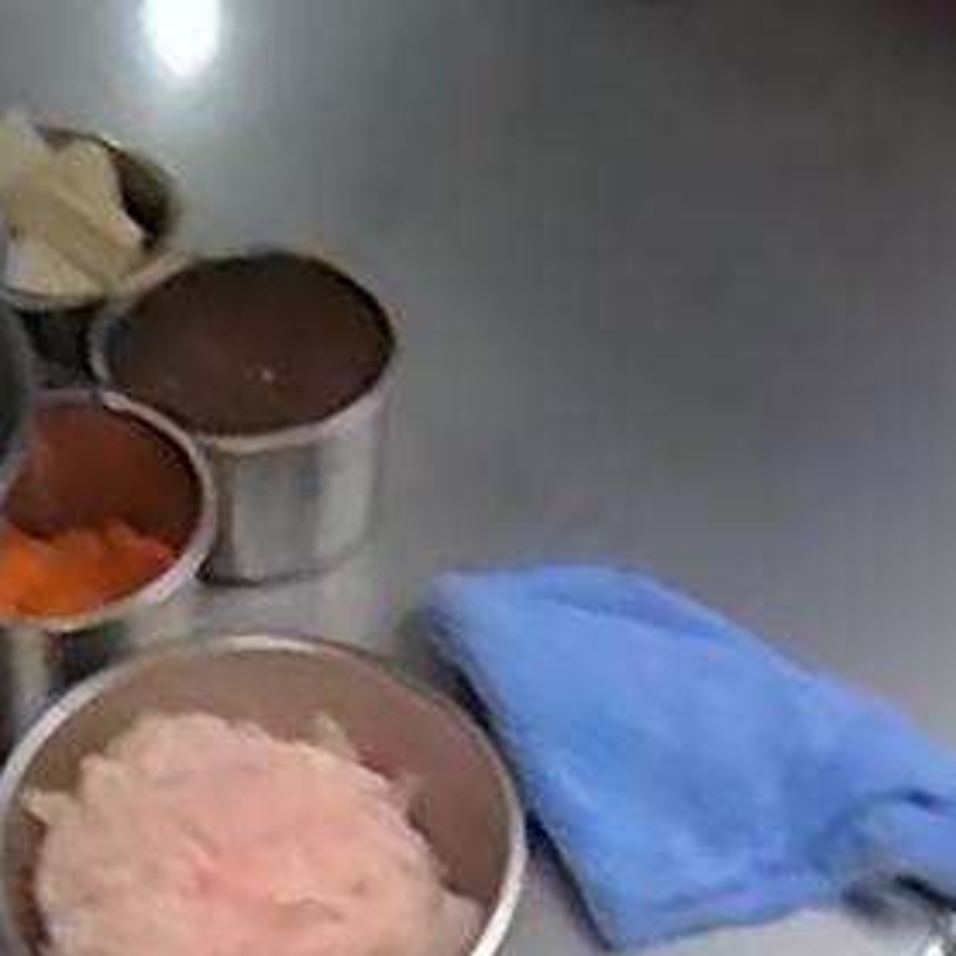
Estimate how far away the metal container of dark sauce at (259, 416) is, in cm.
84.1
